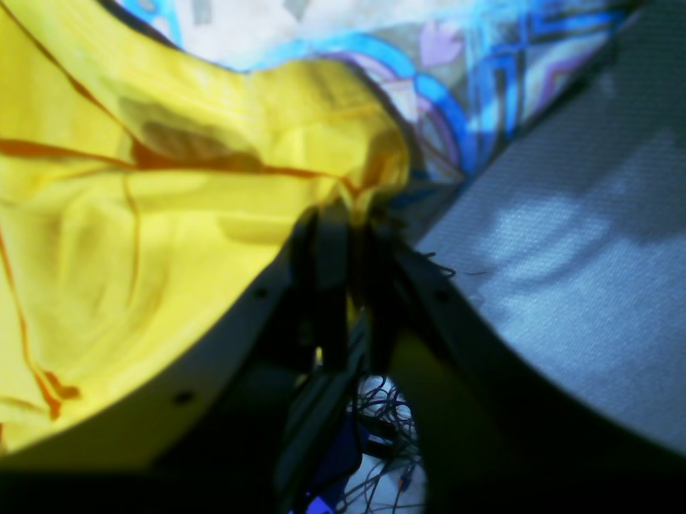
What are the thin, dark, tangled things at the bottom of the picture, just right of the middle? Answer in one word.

Wires

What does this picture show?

A dark, blurry gripper is at a crumpled yellow cloth, with a colourful patterned material and a grey textured surface beside it and tangled wires below.

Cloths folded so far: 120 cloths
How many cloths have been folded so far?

120 cloths

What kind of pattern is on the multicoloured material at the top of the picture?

Curved and straight bands, mostly blue and purple

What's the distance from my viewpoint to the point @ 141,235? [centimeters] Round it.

14

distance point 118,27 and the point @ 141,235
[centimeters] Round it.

7

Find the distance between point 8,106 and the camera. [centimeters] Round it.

15

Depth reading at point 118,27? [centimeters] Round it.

13

